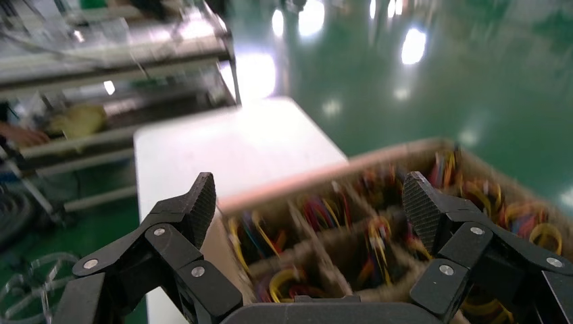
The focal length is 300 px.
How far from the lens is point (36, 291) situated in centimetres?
126.1

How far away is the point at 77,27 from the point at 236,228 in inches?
68.38

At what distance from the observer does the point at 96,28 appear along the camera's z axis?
4.930 feet

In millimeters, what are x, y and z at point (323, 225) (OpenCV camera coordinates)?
(46, 80, 395)

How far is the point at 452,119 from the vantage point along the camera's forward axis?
2.212m

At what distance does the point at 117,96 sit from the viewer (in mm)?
1814

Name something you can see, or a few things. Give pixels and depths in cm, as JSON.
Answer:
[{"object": "white table", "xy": [230, 152], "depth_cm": 92.0}]

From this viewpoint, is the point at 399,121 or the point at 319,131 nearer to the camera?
the point at 319,131

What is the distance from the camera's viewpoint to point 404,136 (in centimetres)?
207.8

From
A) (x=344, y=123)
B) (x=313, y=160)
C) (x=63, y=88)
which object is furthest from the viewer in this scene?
(x=344, y=123)

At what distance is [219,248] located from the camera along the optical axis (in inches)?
13.42

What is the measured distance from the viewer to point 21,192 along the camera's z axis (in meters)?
1.648

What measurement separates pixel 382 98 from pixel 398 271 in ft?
7.611

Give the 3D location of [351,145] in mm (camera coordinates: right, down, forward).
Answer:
(425, -136, 2014)

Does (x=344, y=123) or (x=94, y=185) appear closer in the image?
(x=94, y=185)

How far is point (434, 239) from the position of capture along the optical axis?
4.64 inches

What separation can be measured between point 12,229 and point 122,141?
2.314 feet

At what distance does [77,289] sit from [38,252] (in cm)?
191.0
